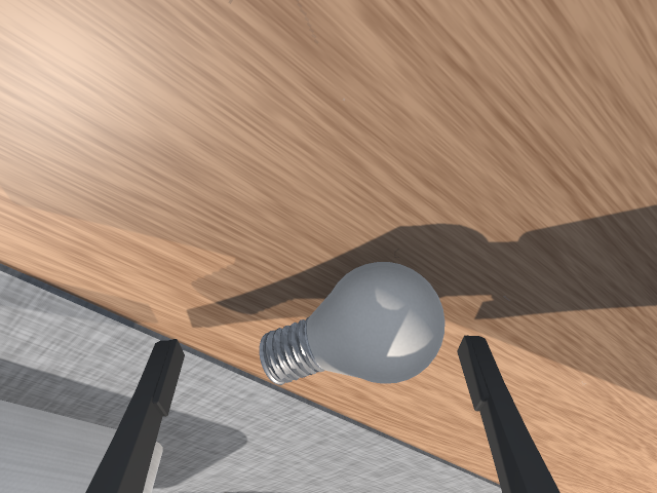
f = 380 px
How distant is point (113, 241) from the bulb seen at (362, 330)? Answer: 74 mm
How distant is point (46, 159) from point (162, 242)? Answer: 33 mm
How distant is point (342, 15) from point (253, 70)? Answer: 21 mm
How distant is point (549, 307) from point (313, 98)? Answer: 112 mm
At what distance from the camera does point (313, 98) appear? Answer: 83 mm
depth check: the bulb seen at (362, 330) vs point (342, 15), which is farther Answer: the bulb seen at (362, 330)
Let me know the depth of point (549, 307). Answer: 135 mm
